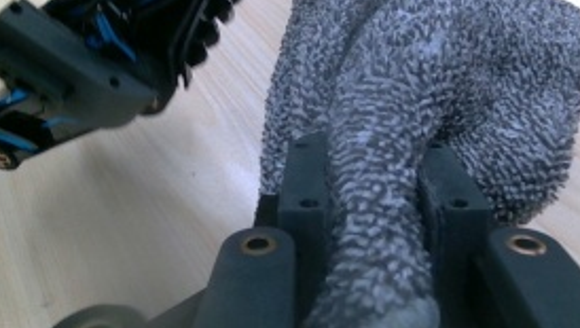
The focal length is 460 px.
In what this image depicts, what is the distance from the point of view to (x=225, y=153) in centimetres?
25.4

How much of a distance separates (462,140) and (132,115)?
0.285ft

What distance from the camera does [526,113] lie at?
0.100 meters

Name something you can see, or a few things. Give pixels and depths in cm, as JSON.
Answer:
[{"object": "sock", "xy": [428, 68], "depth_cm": 9.2}]

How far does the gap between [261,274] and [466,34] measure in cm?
7.2

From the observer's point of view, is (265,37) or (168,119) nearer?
(168,119)

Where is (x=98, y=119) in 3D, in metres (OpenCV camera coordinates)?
(-0.052, -0.012, 0.129)

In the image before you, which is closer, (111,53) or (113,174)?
(111,53)

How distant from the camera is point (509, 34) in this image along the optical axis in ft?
0.334

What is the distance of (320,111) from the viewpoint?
4.40 inches

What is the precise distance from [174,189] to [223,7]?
0.126 metres

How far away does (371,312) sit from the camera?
72 millimetres

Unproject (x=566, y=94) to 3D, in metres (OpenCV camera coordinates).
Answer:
(0.063, -0.016, 0.100)

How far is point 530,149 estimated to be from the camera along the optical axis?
95mm

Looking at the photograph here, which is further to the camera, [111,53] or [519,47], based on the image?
[111,53]

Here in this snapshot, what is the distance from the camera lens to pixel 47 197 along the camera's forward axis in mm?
247

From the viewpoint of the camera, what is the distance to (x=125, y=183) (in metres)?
0.249
